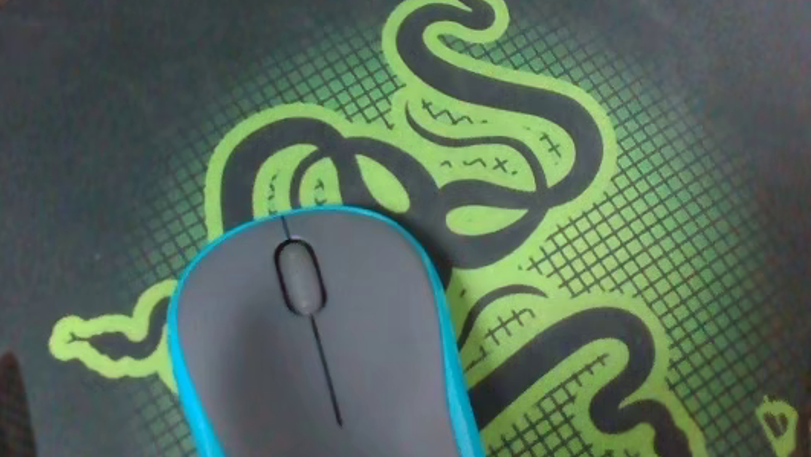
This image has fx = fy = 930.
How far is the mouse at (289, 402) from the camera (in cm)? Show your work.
True size: about 5.3 cm
Edge pixels: (190, 428), (456, 359)
Size in the image = sqrt((456 - 190)^2 + (428 - 359)^2) = 275 px
Depth = focal length * true size / size in the image = 930 * 5.3 / 275 = 17.9 cm
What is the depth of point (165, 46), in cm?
22.9
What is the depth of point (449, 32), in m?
0.23
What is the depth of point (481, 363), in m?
0.21
